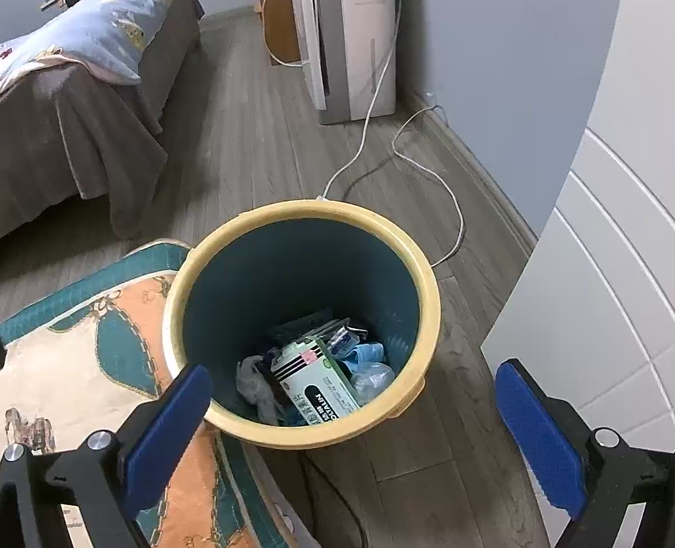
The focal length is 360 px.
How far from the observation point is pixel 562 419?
2.72 inches

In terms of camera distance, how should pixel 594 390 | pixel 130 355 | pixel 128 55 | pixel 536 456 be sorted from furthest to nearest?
pixel 128 55, pixel 130 355, pixel 594 390, pixel 536 456

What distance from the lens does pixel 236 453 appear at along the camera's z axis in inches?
11.98

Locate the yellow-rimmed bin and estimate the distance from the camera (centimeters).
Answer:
(431,294), 30.7 centimeters

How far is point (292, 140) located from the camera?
950mm

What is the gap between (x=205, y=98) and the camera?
123.0cm

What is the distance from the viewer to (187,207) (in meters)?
0.82

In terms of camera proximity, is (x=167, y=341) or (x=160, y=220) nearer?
(x=167, y=341)

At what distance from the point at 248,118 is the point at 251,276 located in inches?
33.92

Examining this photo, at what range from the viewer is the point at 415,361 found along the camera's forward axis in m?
0.27

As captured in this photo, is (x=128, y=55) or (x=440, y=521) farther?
(x=128, y=55)

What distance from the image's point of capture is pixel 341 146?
0.91m

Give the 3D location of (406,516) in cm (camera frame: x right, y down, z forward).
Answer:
(9.2, 33.8, 40.2)

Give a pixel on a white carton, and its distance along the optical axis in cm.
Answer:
(315,380), 41.4 cm

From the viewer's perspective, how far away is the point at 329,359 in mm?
414

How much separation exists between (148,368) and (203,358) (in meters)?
0.06

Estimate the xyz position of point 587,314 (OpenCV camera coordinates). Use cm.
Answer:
(22.5, 3.8, 25.9)

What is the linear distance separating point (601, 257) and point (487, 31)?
51.5 cm

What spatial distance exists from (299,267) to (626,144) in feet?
1.22
